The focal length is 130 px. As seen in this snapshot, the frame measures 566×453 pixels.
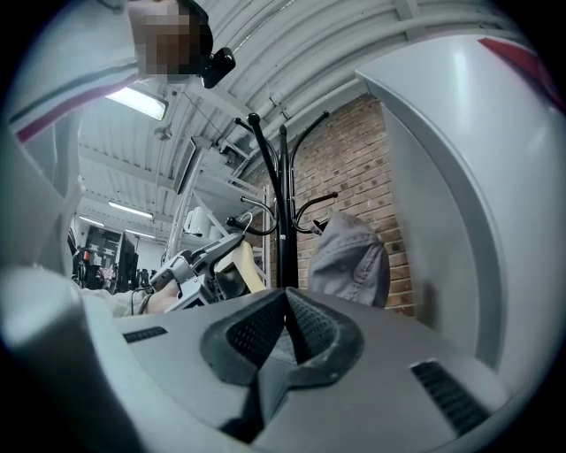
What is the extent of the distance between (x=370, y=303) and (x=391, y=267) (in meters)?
0.529

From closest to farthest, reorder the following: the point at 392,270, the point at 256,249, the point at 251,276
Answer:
1. the point at 251,276
2. the point at 392,270
3. the point at 256,249

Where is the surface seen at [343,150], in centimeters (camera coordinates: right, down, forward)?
(41.5, -50.9, 81.8)

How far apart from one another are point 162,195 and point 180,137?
5.390ft

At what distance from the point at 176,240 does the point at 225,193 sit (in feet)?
1.889

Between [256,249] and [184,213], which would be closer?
[184,213]

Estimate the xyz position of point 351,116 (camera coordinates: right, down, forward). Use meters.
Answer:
(0.539, -0.858, 0.827)

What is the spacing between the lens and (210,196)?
103.0 cm

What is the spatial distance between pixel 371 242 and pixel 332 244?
52 millimetres

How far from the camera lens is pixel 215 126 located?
4.361ft

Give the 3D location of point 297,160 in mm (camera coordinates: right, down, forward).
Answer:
(121, -563, 1119)

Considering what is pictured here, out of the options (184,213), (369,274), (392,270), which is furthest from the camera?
(184,213)

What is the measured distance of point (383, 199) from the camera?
23.43 inches

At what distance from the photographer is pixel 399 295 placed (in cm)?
43.6

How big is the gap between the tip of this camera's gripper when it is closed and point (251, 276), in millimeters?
98

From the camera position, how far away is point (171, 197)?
7.854 feet

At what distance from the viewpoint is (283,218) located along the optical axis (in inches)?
12.11

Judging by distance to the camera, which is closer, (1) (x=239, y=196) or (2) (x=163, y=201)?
(1) (x=239, y=196)

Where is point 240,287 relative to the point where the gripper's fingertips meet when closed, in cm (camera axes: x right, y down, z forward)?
(-6.3, 4.7, 8.8)

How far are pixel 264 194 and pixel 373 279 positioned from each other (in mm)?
1084

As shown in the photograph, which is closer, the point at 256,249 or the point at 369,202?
the point at 369,202

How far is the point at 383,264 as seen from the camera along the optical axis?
144 mm

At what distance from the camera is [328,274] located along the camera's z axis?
0.169 meters

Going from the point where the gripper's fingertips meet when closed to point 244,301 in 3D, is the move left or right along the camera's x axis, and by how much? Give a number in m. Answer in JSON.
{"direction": "left", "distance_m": 0.019}

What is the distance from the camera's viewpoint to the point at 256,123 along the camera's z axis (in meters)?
0.185

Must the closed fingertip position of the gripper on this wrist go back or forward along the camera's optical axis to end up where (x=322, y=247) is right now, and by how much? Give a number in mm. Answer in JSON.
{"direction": "forward", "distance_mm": 79}

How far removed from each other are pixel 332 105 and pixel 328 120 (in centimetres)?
15.9
